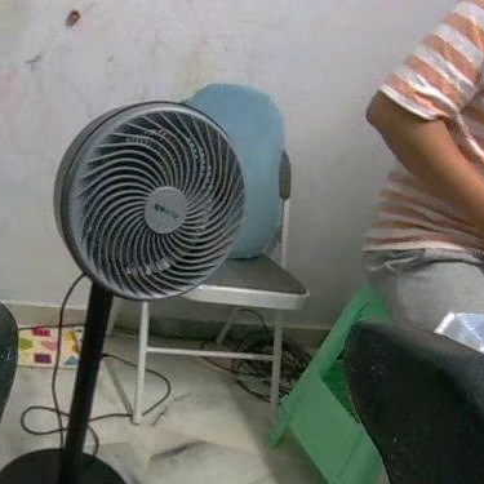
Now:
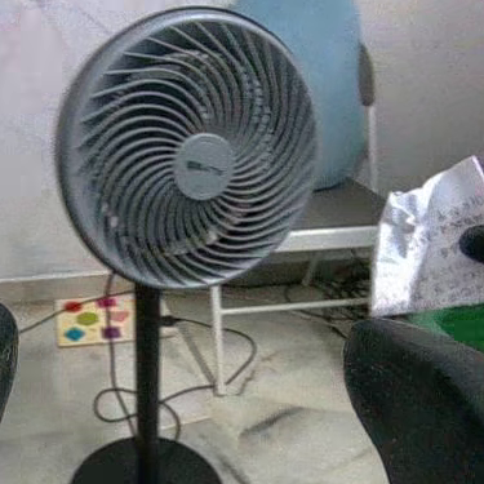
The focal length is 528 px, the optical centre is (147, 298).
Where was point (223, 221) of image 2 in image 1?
[174, 253]
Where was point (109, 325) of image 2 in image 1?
[41, 352]
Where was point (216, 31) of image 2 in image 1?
[187, 121]
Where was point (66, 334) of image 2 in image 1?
hidden
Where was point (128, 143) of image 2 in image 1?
[115, 184]
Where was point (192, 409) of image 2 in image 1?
[111, 433]
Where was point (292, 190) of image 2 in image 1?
[223, 238]
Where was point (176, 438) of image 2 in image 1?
[94, 454]
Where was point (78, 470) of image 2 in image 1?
[2, 471]
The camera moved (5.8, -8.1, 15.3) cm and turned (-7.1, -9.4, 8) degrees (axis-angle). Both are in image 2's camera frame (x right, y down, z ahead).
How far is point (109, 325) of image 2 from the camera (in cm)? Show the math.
In image 1: (41, 352)
Lens distortion: small
With the camera's turn undone = (41, 352) rotated by (7.1, 9.4, -8) degrees = (133, 294)
Disparity in y = 294 - 325 = -31 px
Pixels from centre = 294 - 298 = -4 px
Depth = (focal length · move down - pixels from centre · move ahead) / disparity = (528 · (-8.1) - (-4) · 15.3) / (-31) = (-4276.8 - (-61.2)) / (-31) = -4215.6 / (-31) = 136.0 cm
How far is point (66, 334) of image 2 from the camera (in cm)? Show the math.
In image 1: hidden, so can't triangulate
Depth by eye ≈ 132.0 cm
